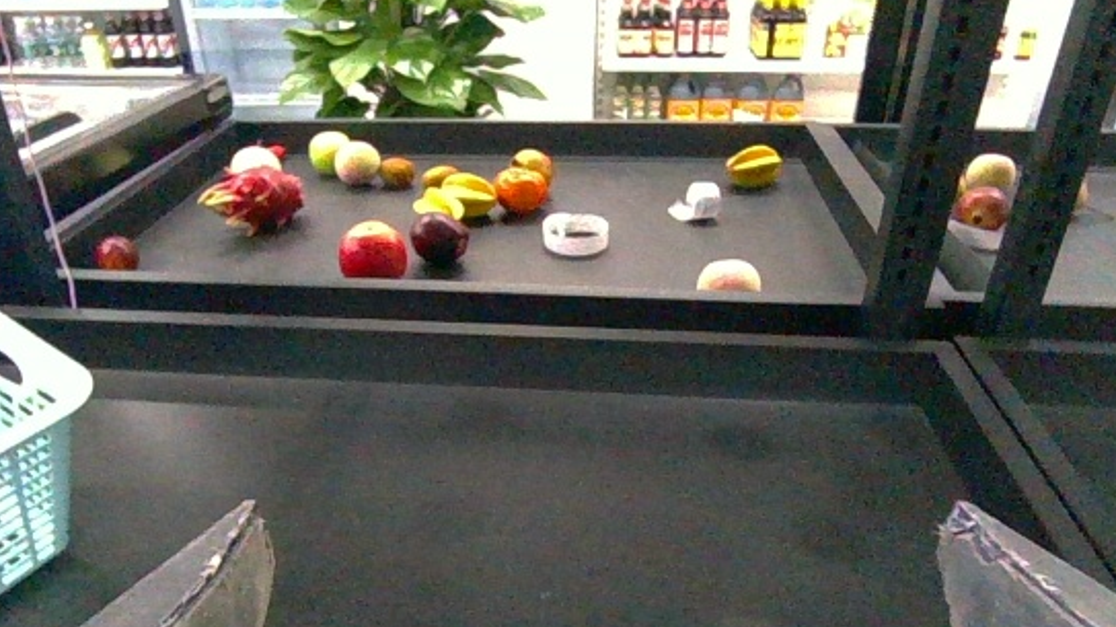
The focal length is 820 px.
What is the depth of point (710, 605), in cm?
65.1
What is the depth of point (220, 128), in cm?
152.8
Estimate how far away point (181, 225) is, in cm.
131.6
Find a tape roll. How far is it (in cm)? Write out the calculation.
Position in the image: (572, 235)
Edges: (543, 235), (607, 235)
Span in the image = 607 - 543 = 64 px
Real span ≈ 9.5 cm
Depth = focal length × real span / span in the image = 820 × 9.5 / 64 = 121.7 cm
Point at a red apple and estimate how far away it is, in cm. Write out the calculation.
Position in the image: (370, 251)
Edges: (340, 248), (405, 248)
Span in the image = 405 - 340 = 65 px
Real span ≈ 8.8 cm
Depth = focal length × real span / span in the image = 820 × 8.8 / 65 = 111.0 cm
